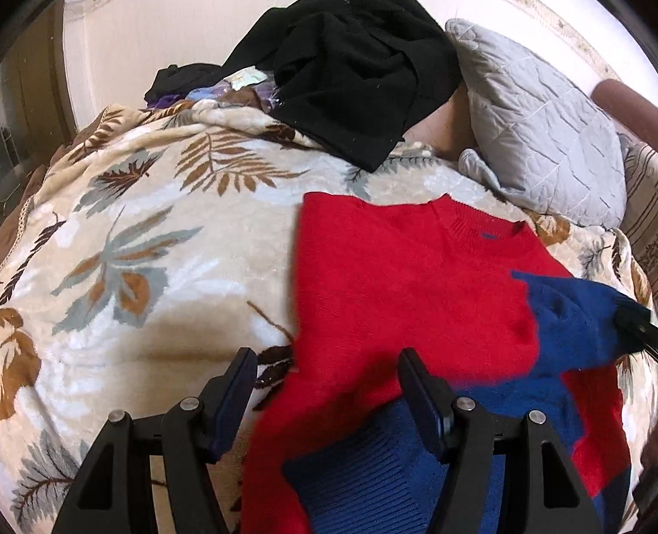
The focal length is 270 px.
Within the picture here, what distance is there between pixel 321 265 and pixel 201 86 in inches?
21.35

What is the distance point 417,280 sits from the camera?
18.8 centimetres

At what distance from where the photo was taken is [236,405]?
80mm

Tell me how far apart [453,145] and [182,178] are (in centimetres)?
44.8

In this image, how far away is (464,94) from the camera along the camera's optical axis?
35.6cm

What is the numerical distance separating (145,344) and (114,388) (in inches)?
1.54

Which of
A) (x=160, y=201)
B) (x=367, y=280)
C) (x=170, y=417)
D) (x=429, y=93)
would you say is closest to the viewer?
(x=170, y=417)

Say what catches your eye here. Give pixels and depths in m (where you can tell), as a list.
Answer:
- red knit sweater (404, 297): 0.174 m
- blanket (154, 254): 0.183 m
- blue ribbed hem (369, 482): 0.099 m
- pillow (541, 130)
- crumpled black garment (356, 65): 0.310 m

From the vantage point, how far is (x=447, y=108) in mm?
377

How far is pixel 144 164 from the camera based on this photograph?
27.4 cm

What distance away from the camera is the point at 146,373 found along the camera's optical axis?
121 mm

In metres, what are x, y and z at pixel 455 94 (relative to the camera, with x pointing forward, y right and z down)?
(0.362, 0.229, -0.317)

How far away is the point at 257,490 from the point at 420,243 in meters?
0.220

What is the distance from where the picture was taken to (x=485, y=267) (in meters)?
0.218

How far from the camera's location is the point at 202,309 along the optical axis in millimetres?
157

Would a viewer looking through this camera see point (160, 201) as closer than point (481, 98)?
Yes

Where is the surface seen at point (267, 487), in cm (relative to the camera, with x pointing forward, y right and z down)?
(9.3, -3.0, 10.8)

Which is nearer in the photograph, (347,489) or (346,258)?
(347,489)
